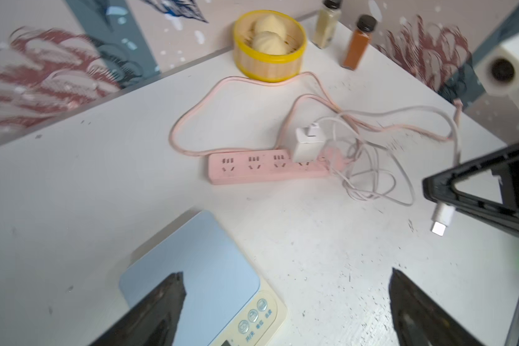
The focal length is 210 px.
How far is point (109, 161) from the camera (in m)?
0.342
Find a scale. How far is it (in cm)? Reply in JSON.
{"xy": [232, 314], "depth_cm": 24.8}
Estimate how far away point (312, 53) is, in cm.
55.4
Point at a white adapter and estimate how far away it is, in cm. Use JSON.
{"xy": [311, 139], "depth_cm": 31.2}
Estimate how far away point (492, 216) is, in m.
0.137
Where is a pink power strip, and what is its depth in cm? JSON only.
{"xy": [235, 168], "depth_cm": 33.6}
